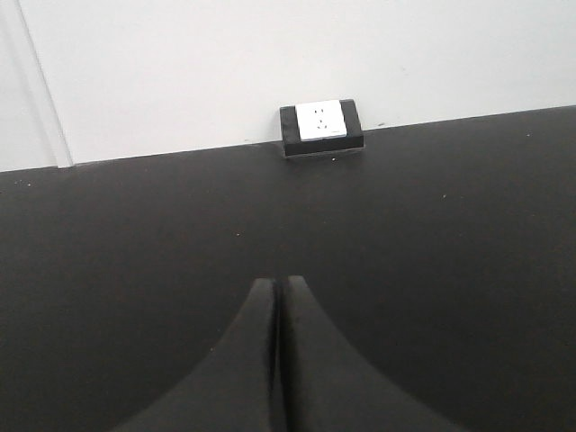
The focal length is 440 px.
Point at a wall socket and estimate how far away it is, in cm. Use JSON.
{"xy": [320, 119], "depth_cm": 82.4}
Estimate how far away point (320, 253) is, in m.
0.528
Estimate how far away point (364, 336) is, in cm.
40.6
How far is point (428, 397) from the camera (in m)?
0.345
